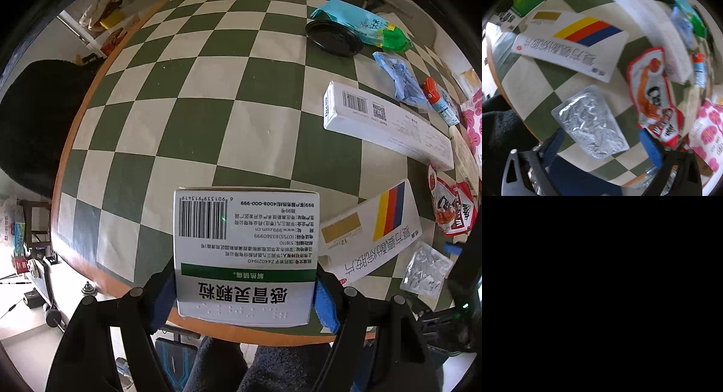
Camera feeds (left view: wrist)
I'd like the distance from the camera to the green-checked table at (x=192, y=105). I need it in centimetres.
roughly 18.5 cm
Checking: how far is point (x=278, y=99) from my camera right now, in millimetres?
roughly 176 mm
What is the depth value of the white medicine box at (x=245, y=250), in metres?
roughly 0.086 m
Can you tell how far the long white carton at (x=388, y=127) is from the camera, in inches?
roughly 5.3 in
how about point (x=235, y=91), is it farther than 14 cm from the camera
yes
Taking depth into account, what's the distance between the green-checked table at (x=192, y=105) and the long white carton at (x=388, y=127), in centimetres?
roughly 21.8 cm
